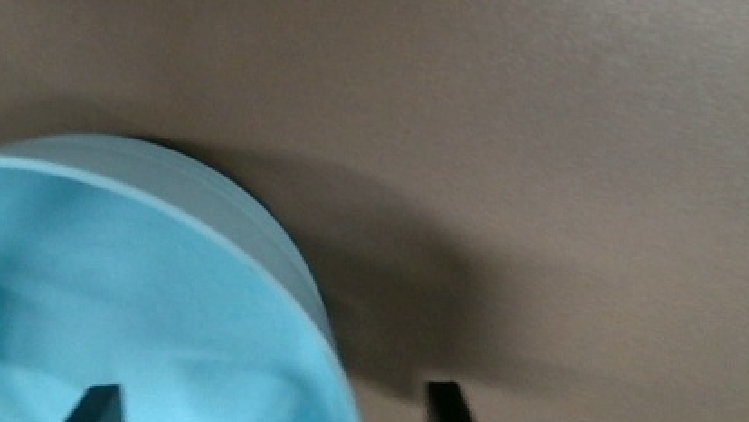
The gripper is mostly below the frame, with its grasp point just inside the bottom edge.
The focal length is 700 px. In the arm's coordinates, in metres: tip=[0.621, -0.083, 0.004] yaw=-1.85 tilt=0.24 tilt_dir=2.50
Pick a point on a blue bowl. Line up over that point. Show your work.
Blue bowl: at (9, 321)
Where the gripper would land: (278, 398)
Offset right in the picture ≈ -0.065 m
Offset up in the picture ≈ 0.018 m
Picture right, in the arm's axes = (cos(yaw), sin(yaw)) = (cos(-1.85), sin(-1.85)) = (-0.276, -0.961)
Picture up, in the arm's axes = (-sin(yaw), cos(yaw)) = (0.961, -0.276)
Move = offset right × picture right + offset up × picture up = -0.065 × (-0.276, -0.961) + 0.018 × (0.961, -0.276) = (0.035, 0.057) m
New position = tip + move = (0.621, -0.083) + (0.035, 0.057) = (0.656, -0.026) m
Distance to move = √(0.035² + 0.057²) = 0.067 m
Already lined up (within 0.02 m)? 0.067 ≥ 0.02, so no
